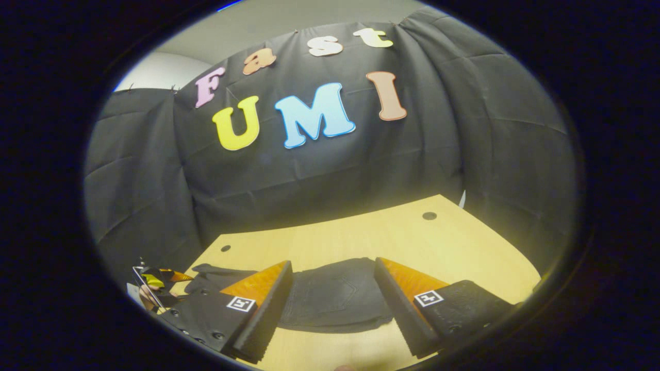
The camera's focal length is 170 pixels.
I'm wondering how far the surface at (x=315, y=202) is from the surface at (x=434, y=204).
55.9 centimeters or so.

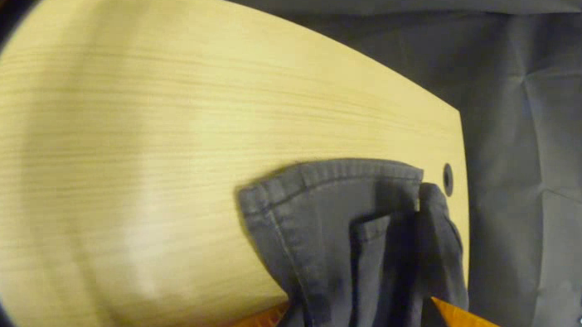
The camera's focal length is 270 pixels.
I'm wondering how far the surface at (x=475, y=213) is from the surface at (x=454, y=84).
55.7 centimeters or so.

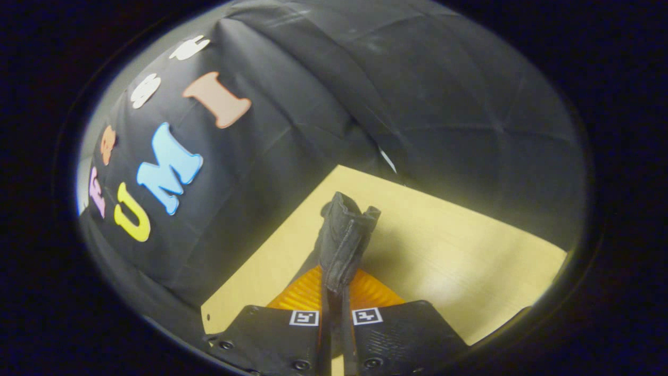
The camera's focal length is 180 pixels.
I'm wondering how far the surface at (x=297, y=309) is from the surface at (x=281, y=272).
38.7 centimeters or so.

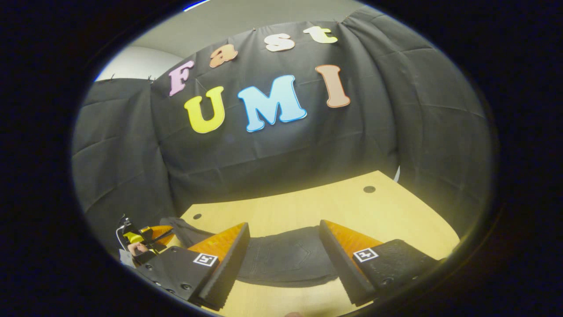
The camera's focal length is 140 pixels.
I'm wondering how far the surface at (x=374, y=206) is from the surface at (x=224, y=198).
88.0 centimeters or so.

